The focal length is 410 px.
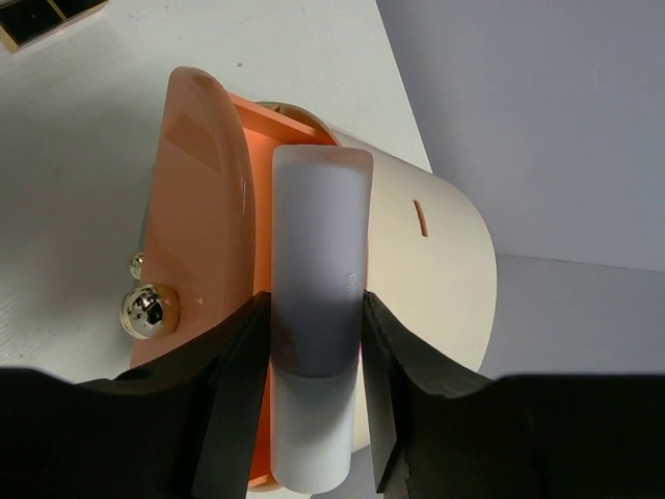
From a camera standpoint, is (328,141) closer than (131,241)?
Yes

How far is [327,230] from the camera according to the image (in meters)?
0.12

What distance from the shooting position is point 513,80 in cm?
55.1

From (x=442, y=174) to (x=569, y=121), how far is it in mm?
227

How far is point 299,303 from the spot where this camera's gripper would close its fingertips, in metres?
0.02

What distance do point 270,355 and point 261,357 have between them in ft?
0.06

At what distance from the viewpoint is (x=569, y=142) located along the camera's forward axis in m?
0.56

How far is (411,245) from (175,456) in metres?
0.17

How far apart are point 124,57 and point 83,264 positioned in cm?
17.2

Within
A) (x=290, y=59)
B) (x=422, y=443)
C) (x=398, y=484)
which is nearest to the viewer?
(x=422, y=443)

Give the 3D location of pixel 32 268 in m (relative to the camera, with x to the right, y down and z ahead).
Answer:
(-0.224, 0.010, 0.300)

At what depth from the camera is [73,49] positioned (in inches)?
11.95

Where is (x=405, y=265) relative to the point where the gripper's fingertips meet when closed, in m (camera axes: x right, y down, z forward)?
(0.044, -0.011, 0.060)

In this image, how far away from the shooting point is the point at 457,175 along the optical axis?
71.5 cm

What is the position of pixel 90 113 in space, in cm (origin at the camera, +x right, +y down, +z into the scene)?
(-19.0, -11.1, 31.6)

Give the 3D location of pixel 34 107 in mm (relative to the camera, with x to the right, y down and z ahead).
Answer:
(-215, -107, 290)

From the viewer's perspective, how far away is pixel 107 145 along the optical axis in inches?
12.88

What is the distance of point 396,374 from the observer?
0.08 meters

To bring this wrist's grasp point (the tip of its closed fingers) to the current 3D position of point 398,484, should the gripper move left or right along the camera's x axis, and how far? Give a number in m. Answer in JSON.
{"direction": "right", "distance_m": 0.019}

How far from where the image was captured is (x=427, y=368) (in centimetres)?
8.0

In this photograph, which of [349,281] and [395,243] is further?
[395,243]

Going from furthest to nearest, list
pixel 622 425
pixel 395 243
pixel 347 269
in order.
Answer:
pixel 395 243 → pixel 347 269 → pixel 622 425

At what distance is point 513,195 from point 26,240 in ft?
2.16

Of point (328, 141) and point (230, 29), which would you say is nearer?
point (328, 141)

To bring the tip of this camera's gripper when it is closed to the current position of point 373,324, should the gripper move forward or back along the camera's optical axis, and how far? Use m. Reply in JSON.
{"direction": "back", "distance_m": 0.037}

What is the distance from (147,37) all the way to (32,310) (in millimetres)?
238

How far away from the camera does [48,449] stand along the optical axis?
0.123ft
